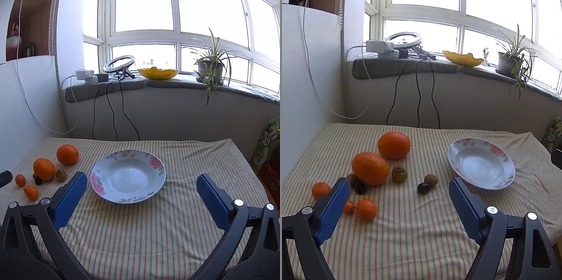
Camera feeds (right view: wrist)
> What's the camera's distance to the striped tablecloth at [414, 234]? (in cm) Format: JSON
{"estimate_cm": 21.0}
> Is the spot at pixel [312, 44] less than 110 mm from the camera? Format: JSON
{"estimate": false}
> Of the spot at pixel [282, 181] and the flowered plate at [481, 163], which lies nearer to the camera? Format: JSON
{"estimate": "spot at pixel [282, 181]"}
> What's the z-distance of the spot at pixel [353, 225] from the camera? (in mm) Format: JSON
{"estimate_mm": 204}
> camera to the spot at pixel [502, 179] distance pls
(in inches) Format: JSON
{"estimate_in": 12.3}
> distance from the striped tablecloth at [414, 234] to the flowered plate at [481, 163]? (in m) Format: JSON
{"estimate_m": 0.247}
